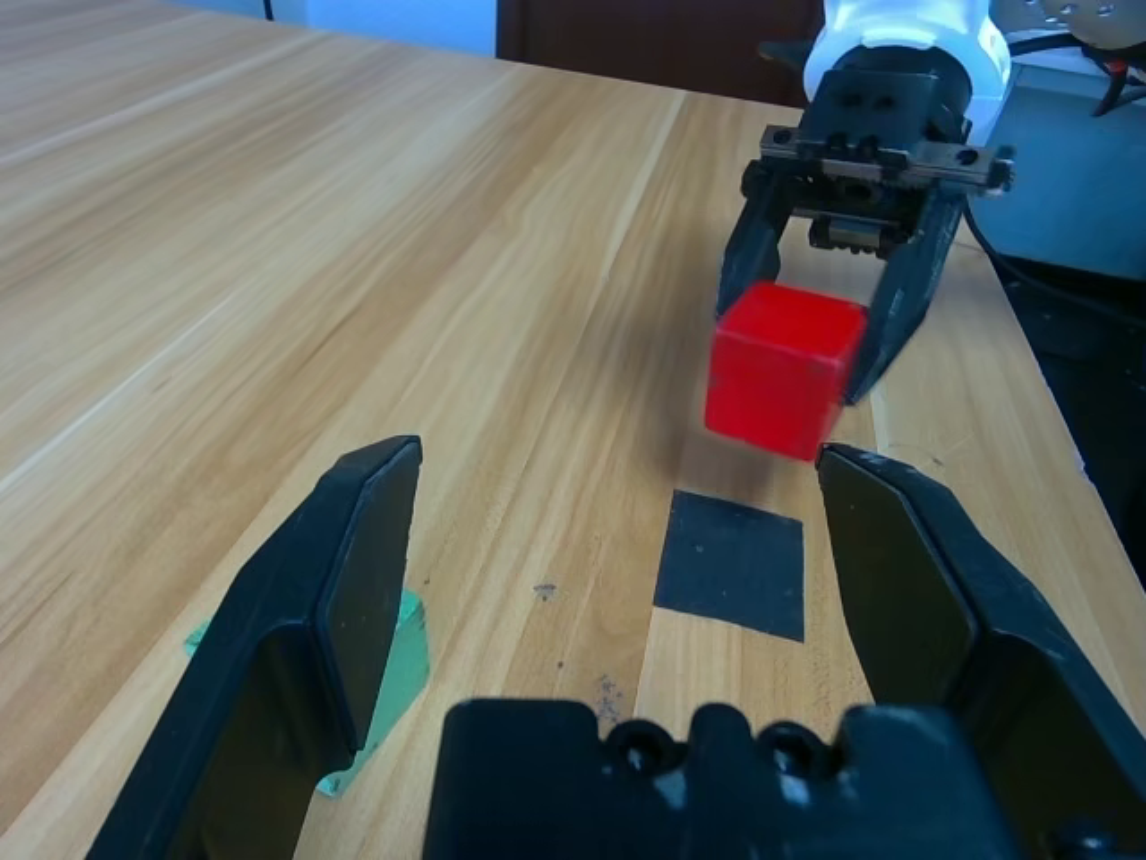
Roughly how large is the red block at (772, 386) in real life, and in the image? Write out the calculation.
Actual size ≈ 5.2 cm
Opposite edges: (756, 444), (801, 291)
Apparent size = √((801 − 756)² + (444 − 291)²) = 159 px
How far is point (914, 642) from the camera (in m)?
0.089
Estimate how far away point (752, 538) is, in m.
0.253
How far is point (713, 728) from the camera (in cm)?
6.3
